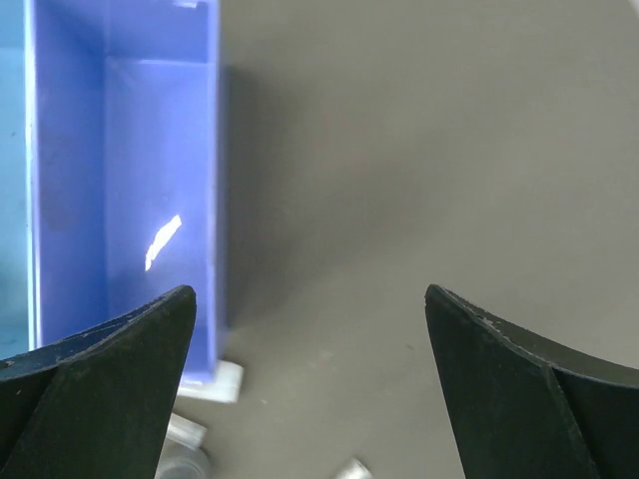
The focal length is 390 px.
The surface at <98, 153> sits 0.22 metres from the camera.
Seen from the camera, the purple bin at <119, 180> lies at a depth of 0.23 metres.
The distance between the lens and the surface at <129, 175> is 0.23 metres.
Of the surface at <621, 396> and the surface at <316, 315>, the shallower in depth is the surface at <621, 396>.
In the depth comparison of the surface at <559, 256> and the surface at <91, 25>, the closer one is the surface at <91, 25>.
